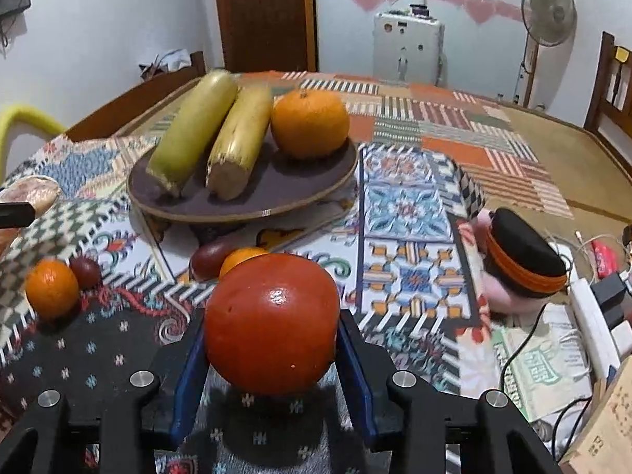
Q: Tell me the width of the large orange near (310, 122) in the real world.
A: 0.064 m
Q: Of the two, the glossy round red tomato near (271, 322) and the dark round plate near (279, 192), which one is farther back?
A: The dark round plate
